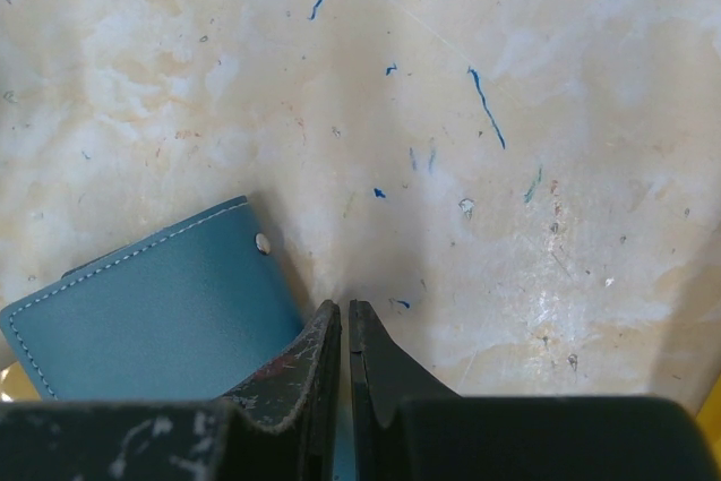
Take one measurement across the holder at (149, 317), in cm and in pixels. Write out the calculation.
True span ≈ 8.0 cm
Edges: (33, 382), (279, 272)
Apparent span = sqrt((279 - 33)^2 + (382 - 272)^2) = 269 px
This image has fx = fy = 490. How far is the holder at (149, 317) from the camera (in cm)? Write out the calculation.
Depth = focal length * true span / apparent span = 490 * 8.0 / 269 = 14.6 cm
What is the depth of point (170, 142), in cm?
15.2
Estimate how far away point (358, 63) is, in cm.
14.1
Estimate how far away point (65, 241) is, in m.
0.16
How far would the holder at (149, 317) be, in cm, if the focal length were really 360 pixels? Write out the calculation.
Depth = focal length * true span / apparent span = 360 * 8.0 / 269 = 10.7 cm
